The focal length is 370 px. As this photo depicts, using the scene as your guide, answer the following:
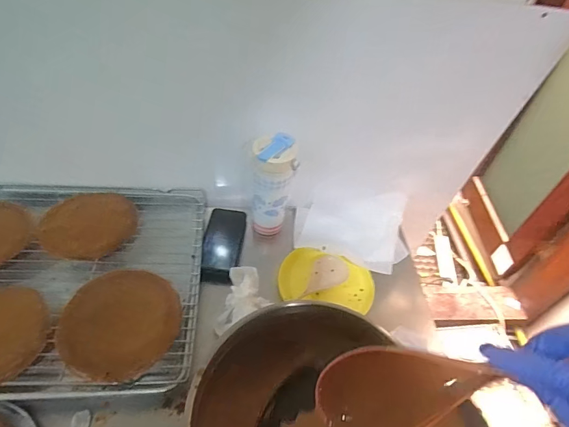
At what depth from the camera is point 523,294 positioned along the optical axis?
1.422 metres

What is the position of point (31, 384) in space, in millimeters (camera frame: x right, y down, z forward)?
(-365, 246, 532)

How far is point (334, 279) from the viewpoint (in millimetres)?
731

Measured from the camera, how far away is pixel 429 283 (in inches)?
67.29

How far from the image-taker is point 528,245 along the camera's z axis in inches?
54.50

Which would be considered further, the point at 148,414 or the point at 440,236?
the point at 440,236

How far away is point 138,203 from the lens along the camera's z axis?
30.29 inches

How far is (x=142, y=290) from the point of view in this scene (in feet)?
1.973

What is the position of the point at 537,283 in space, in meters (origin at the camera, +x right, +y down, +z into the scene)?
(0.903, 0.251, 1.359)

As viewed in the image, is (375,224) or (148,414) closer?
(148,414)

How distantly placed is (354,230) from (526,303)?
1.014m

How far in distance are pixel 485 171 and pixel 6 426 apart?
5.866 feet

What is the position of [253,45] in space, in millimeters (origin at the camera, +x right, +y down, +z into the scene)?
(-91, -492, 1088)

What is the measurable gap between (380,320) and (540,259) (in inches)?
38.89

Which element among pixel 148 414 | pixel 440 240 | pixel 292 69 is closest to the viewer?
pixel 148 414

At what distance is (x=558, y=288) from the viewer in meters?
1.279

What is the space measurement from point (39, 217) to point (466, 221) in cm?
167.8

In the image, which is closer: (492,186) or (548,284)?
(548,284)

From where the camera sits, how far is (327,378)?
25.6 centimetres

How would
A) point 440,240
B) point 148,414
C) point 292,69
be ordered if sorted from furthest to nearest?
point 440,240 > point 292,69 > point 148,414

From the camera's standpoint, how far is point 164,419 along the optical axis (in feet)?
1.804

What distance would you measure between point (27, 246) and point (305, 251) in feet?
1.667

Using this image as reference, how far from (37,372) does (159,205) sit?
36.0 cm
